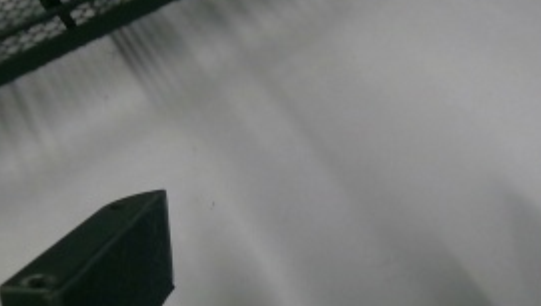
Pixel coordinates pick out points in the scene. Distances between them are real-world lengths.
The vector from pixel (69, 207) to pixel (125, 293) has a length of 7 centimetres.
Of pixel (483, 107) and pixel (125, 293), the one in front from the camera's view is pixel (125, 293).
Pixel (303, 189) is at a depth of 13 centimetres.
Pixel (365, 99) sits 14 centimetres from the camera.
